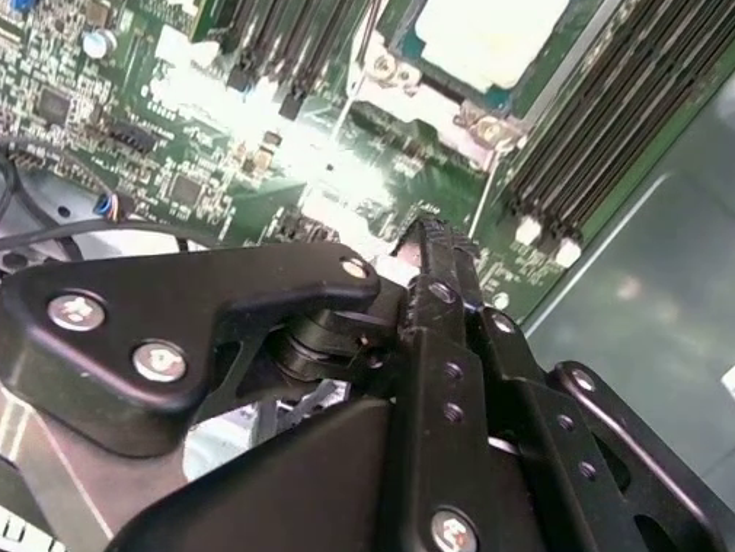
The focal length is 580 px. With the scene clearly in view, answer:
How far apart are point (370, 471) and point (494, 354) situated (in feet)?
0.158

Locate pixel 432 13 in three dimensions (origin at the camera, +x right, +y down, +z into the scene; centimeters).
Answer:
(2.3, -9.0, 19.9)

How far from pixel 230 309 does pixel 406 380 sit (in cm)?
2.8

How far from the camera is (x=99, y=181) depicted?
0.233 metres

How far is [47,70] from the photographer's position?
22.7 centimetres

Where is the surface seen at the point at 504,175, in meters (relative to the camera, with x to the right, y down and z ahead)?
(0.056, -0.041, 0.236)

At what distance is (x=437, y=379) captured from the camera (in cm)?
8.7

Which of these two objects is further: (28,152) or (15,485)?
(28,152)

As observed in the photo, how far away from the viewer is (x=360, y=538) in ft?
0.209

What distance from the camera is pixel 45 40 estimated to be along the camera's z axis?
22.1 centimetres

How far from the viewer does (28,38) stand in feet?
0.727

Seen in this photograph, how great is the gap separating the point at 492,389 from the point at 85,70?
0.668ft

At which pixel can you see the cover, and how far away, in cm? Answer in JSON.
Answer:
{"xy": [497, 13], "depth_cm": 19.8}

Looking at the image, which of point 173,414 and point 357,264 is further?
point 357,264

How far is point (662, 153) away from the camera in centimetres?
22.6

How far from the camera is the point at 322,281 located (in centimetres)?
10.4

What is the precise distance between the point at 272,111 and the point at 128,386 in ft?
0.595

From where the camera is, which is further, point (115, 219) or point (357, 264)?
point (115, 219)
